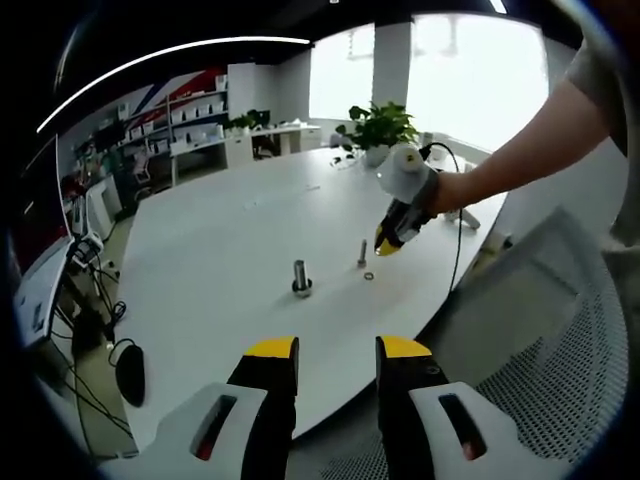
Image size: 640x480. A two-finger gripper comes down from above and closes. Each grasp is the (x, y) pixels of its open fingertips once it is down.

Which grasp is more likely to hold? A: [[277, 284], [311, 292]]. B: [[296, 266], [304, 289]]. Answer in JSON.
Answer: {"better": "B", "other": "misses"}

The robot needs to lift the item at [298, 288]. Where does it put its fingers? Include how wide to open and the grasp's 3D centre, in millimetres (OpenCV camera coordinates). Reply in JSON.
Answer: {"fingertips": [[288, 279], [313, 275]], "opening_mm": 43, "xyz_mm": [-56, 57, 347]}

